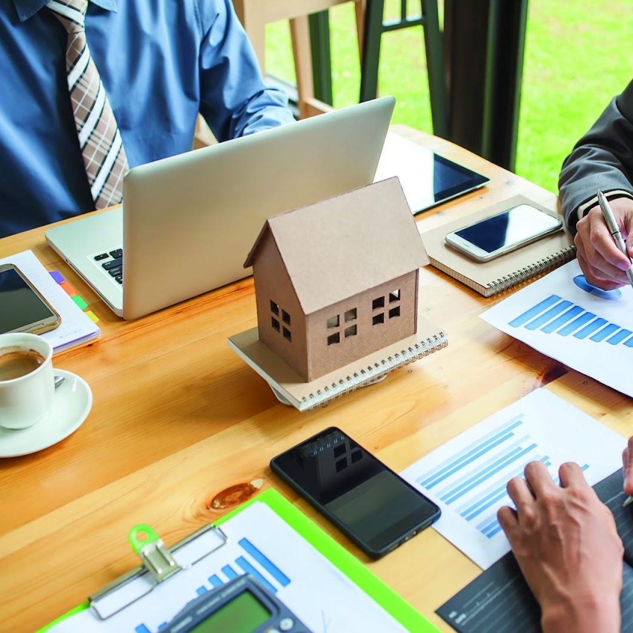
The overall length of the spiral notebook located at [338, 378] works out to 18.9 cm.
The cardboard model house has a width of 17.4 cm.
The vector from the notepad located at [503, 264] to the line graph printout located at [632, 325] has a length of 17.8 cm.
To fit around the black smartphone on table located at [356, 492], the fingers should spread 6.9 cm.
